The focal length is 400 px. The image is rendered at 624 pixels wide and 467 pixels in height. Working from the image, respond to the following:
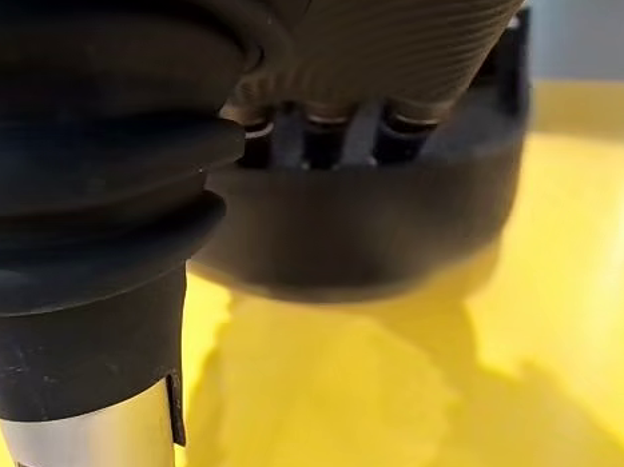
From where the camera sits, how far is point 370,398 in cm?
12.9

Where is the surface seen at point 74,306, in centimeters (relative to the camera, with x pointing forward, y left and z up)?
(5.7, 3.6, -1.1)

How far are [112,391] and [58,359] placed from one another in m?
0.01

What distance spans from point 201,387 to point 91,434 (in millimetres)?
63

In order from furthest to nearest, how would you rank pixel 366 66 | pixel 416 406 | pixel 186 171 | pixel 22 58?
pixel 416 406, pixel 366 66, pixel 186 171, pixel 22 58

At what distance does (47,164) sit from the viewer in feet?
0.15

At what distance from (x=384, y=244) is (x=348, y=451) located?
6.9 cm

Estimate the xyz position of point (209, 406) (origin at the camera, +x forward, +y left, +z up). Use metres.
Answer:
(0.125, 0.033, -0.056)

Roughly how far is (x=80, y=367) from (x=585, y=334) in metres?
0.16

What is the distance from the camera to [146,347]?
2.71 inches

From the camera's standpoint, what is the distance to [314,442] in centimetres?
11.7

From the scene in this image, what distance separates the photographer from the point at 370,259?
15.1 cm

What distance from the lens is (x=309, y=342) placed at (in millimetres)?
146

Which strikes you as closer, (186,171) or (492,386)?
(186,171)

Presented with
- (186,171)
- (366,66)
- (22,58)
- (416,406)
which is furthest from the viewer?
(416,406)

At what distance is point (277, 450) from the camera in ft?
0.38

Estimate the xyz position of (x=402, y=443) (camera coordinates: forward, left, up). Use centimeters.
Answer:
(11.7, -2.6, -6.1)

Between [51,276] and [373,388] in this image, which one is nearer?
[51,276]

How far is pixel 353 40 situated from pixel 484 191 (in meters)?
0.10

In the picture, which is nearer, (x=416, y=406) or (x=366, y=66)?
(x=366, y=66)

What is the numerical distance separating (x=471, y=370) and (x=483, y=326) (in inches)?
0.84

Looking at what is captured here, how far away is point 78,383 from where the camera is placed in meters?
0.06

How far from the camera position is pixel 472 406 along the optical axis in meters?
0.13
